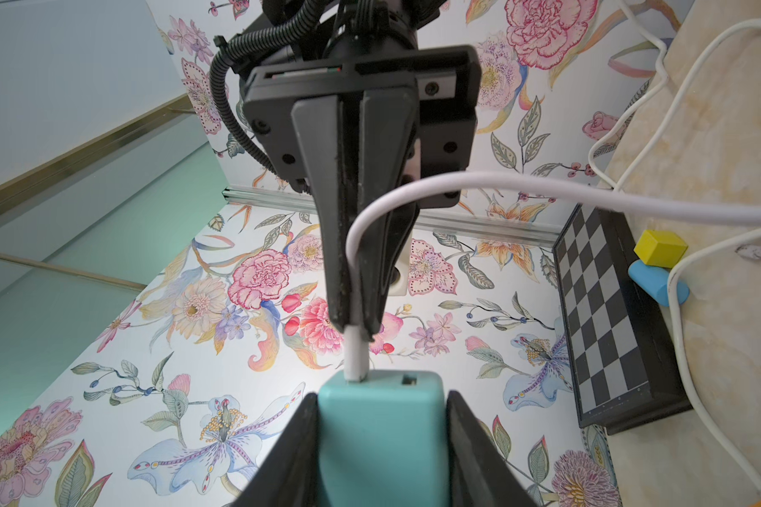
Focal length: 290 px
left or right from the fingertips to the blue cylinder near (657, 281)	right
the yellow block near (659, 248) side-to-side offset relative to the gripper	308 mm to the right
the blue cylinder near (657, 281) offset from fingertips along pointing direction	202 mm
forward distance from the gripper tips along the gripper's pointing direction to the yellow block near (659, 248)	221 mm
